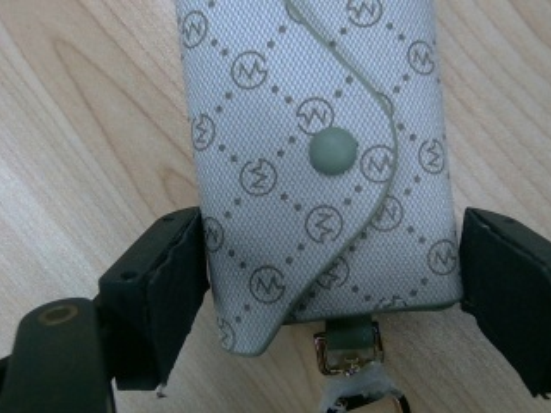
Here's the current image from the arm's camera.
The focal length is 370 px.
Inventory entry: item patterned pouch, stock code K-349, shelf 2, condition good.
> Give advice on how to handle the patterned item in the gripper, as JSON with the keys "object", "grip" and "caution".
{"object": "patterned pouch", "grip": "hold it by both side edges with gentle, even pressure", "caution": "avoid snagging the metal hardware hanging from its end"}
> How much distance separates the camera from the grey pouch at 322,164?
~8.0cm
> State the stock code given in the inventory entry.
K-349
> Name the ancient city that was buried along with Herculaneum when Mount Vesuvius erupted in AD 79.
The city was Pompeii.
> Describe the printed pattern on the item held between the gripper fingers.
It has a repeating print of circled letter-like emblems joined by diagonal dotted lines.
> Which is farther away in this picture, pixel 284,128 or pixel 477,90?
pixel 477,90
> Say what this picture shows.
A light grey patterned pouch with green trim and a green snap is held between two dark gripper fingers above a light wood-grain surface.
